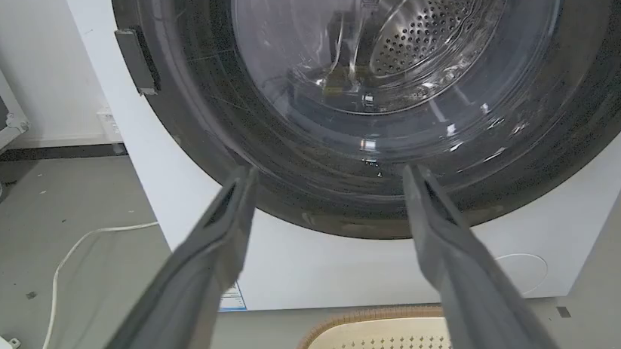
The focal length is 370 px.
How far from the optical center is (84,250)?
0.844 meters

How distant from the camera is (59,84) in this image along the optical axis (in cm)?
101.0

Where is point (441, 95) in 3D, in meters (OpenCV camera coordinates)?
(0.153, -0.093, 0.419)

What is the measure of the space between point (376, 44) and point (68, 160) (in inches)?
44.44

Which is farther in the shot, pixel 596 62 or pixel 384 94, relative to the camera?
pixel 384 94

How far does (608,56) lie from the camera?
0.978 feet

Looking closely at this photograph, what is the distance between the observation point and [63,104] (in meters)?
1.047

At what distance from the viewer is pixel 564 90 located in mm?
327

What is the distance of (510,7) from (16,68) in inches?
46.18

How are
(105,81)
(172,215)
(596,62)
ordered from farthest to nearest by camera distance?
(172,215), (105,81), (596,62)

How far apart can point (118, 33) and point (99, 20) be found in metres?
0.050

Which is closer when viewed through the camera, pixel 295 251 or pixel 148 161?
pixel 148 161

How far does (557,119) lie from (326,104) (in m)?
0.243

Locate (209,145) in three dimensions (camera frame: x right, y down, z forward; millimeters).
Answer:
(-105, -30, 390)

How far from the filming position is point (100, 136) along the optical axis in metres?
1.108

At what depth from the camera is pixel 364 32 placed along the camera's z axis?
38.3 cm

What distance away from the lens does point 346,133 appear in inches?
17.35

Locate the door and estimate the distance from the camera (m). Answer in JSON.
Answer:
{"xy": [614, 81], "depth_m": 0.307}

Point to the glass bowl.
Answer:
[388, 29]
